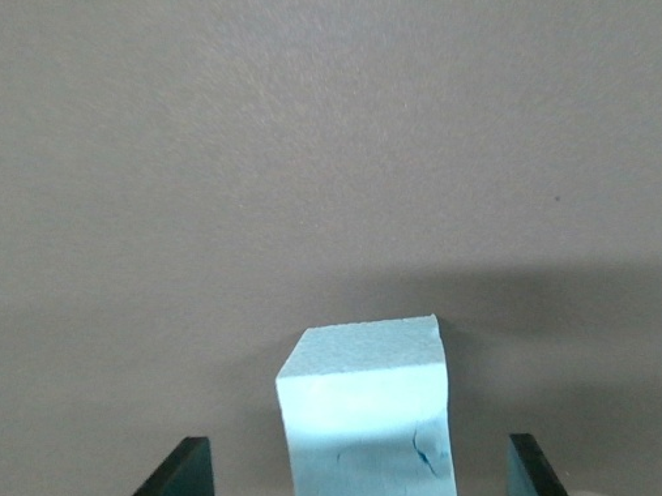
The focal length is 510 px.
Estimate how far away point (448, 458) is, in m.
0.165
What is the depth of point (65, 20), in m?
0.204
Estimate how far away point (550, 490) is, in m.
0.118
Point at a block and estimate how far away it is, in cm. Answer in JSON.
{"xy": [361, 388], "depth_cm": 16.4}
